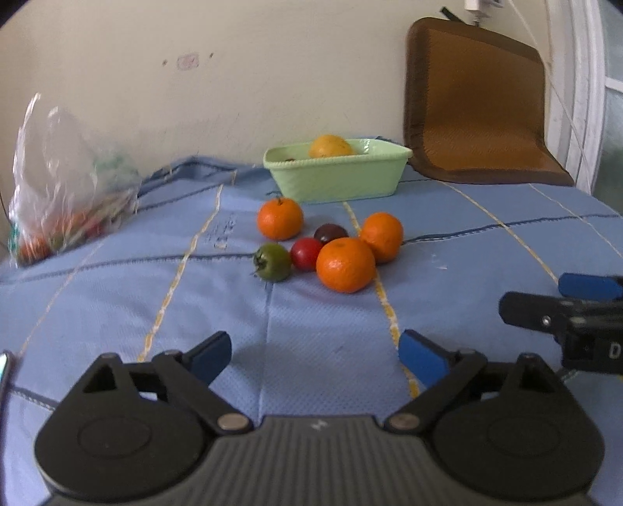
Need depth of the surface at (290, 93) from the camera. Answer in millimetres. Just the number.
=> 392
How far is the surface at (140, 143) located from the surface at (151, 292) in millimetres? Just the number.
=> 334
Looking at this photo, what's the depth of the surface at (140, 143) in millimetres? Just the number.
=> 385
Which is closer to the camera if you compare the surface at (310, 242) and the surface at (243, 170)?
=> surface at (310, 242)
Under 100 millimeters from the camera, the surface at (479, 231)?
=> No
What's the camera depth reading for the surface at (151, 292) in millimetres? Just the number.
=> 204
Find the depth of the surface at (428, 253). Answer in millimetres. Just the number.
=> 221
